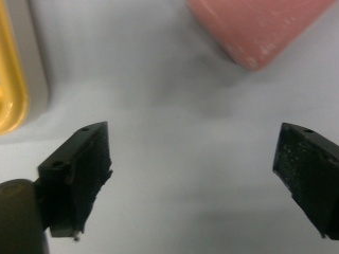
what is distance between the pink soap bar near (256, 27) and pixel (118, 184)
13.0 cm
Depth of pixel (260, 158) from the viewer?
15.2 cm
Is pixel (318, 35) farther from the camera than the pink soap bar near (256, 27), or is it the other way around?
Pixel (318, 35)
